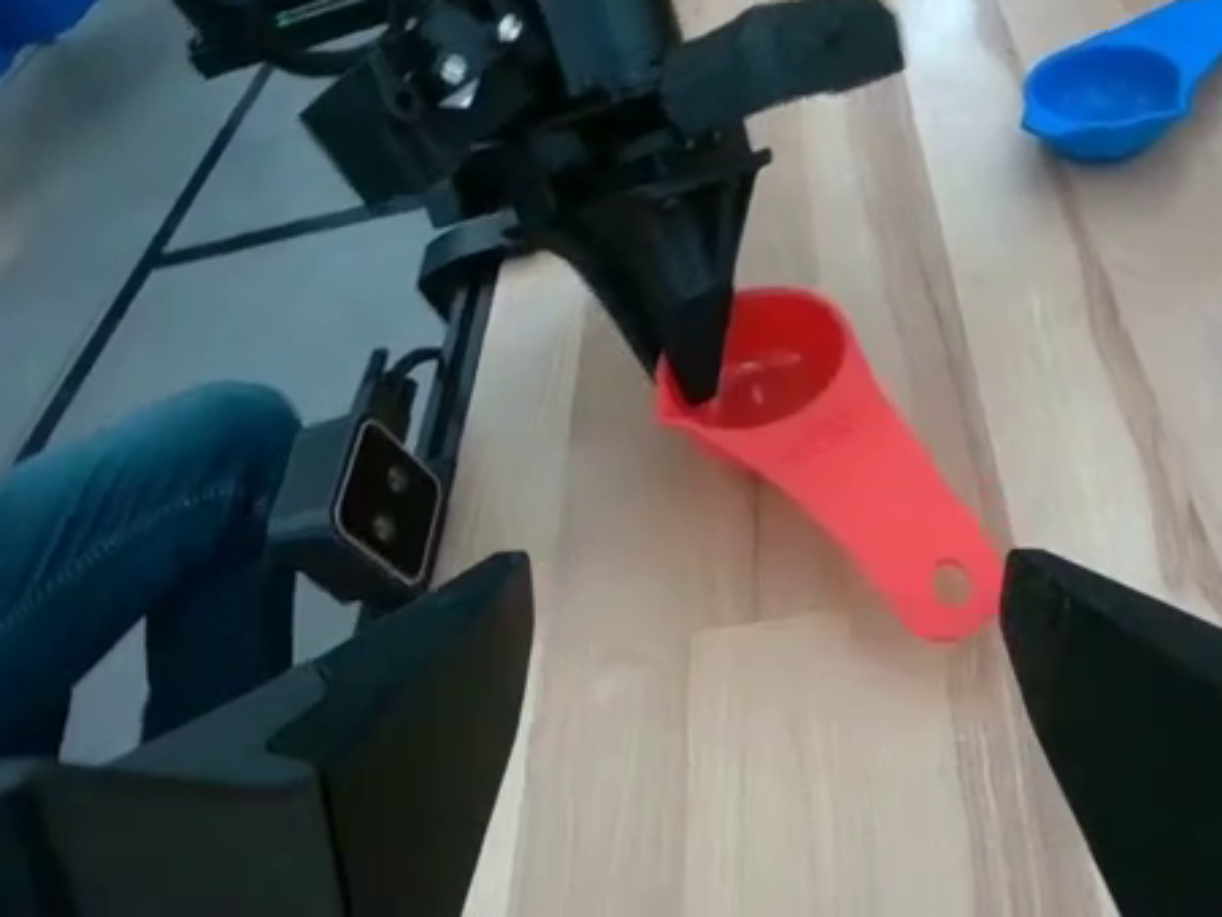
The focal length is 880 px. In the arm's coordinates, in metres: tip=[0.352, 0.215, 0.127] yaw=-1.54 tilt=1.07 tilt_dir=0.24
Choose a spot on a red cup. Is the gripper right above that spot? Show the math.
Red cup: pixel (798, 420)
Where the gripper would land: (914, 837)
Offset right in the picture ≈ -0.011 m
Offset up in the picture ≈ 0.099 m
Picture right, in the arm's axes = (cos(yaw), sin(yaw)) = (cos(-1.54), sin(-1.54)) = (0.031, -1.000)
Picture up, in the arm's axes = (-sin(yaw), cos(yaw)) = (1.000, 0.031)
Move = offset right × picture right + offset up × picture up = -0.011 × (0.031, -1.000) + 0.099 × (1.000, 0.031) = (0.099, 0.014) m
Target = tip + move = (0.352, 0.215) + (0.099, 0.014) = (0.451, 0.229) m
Distance to move = √(0.099² + 0.014²) = 0.100 m
Lined up (within 0.02 m)? 0.100 ≥ 0.02, so no
